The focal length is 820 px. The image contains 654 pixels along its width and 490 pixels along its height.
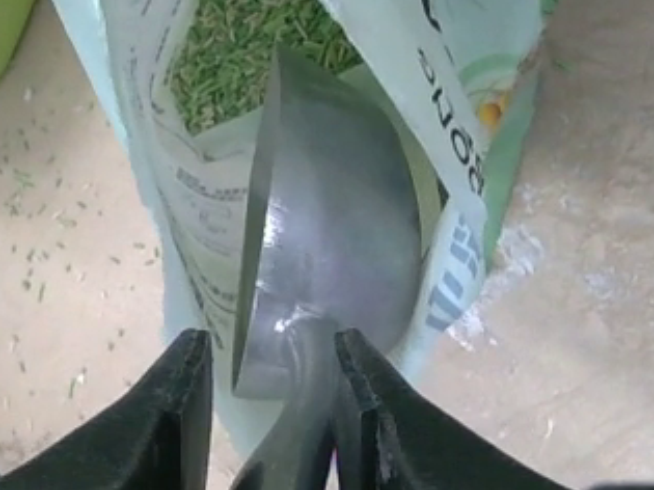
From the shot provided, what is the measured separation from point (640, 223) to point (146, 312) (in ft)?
0.83

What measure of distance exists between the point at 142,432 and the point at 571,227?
0.28m

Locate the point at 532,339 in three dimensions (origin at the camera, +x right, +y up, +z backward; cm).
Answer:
(8.8, -4.1, -35.6)

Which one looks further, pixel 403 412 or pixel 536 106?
pixel 536 106

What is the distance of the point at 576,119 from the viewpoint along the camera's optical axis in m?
0.34

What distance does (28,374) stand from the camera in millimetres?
481

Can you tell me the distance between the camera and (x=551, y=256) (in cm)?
34.9

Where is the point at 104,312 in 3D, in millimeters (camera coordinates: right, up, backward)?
(-125, -38, -451)

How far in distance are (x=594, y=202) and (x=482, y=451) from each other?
0.880ft

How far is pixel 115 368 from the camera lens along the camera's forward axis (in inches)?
17.85

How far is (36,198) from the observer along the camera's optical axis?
18.16 inches

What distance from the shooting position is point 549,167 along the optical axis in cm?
34.5

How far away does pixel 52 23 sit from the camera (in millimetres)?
440

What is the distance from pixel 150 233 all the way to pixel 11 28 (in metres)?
0.13

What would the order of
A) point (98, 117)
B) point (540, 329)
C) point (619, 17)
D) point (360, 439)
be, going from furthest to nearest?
point (98, 117)
point (540, 329)
point (619, 17)
point (360, 439)

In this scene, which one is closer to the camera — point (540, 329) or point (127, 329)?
point (540, 329)

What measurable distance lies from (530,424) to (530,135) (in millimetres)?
125

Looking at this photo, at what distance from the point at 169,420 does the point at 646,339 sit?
282 millimetres

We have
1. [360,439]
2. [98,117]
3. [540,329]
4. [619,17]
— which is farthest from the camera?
[98,117]

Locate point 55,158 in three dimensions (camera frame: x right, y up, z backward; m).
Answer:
(-0.153, 0.049, -0.452)

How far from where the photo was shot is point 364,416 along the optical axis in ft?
0.33

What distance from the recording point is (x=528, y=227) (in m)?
0.35

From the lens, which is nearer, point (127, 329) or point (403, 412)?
point (403, 412)
